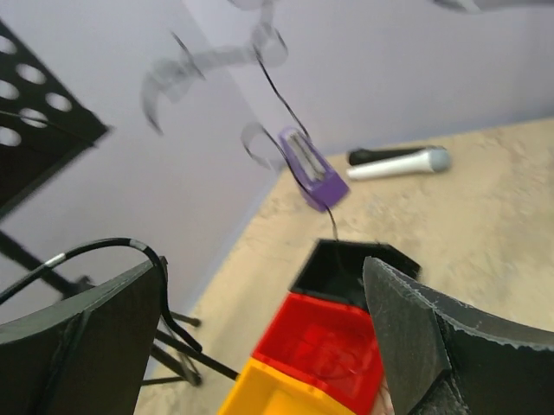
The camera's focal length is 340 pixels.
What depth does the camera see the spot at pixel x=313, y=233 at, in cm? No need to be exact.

Around 77 cm

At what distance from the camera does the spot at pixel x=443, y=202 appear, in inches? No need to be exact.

Around 25 in

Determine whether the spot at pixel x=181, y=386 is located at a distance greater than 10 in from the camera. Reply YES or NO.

YES

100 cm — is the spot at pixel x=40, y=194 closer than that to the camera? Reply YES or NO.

YES

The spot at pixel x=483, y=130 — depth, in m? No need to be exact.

Around 0.74 m

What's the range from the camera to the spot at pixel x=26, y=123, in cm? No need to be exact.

Around 42 cm

